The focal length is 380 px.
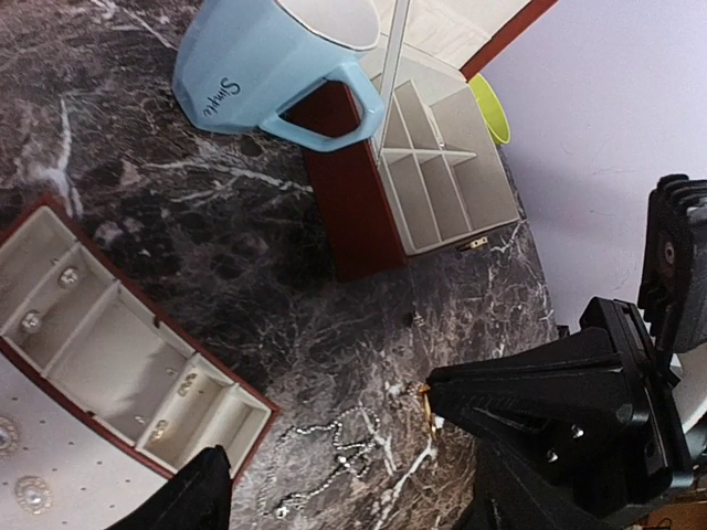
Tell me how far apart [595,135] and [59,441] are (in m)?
0.764

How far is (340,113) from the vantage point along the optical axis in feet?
0.770

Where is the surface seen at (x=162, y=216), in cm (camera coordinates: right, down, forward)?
(-9.8, -2.7, 18.7)

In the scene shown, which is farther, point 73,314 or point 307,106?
point 307,106

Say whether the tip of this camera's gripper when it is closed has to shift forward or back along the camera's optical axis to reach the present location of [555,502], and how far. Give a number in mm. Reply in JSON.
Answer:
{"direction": "back", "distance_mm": 34}

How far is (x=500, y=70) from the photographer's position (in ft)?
2.029

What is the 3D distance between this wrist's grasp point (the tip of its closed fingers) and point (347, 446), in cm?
15.9

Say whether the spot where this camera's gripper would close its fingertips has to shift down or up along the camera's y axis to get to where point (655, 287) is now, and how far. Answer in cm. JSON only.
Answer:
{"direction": "up", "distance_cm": 4.7}

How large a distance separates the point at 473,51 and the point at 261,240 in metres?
0.325

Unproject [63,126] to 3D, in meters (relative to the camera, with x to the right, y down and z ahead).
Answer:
(-0.148, -0.074, 0.153)

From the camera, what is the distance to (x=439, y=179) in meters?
0.345

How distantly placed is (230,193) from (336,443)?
0.566 feet

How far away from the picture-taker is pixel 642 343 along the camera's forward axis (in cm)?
12.7

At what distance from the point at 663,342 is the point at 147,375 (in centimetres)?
21.3

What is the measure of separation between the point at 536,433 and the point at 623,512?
0.054 m

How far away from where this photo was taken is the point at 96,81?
0.168 metres

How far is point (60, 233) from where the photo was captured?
0.434 ft

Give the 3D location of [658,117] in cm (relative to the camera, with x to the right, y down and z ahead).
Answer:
(53.1, -25.1, 45.1)

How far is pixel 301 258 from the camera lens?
0.247 meters

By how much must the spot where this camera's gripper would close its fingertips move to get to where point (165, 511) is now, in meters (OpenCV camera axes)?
(-0.038, -0.006, -0.034)

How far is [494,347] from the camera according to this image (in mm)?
409

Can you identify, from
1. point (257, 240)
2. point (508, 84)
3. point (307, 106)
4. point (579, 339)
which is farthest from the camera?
point (508, 84)

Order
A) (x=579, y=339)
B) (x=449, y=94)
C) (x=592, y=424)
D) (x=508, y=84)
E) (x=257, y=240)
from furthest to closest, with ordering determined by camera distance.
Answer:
(x=508, y=84), (x=449, y=94), (x=257, y=240), (x=579, y=339), (x=592, y=424)

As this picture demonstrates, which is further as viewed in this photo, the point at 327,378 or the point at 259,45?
the point at 327,378

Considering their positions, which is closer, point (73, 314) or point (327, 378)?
point (73, 314)

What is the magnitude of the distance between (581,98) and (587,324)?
586 millimetres

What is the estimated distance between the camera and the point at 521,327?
1.574 ft
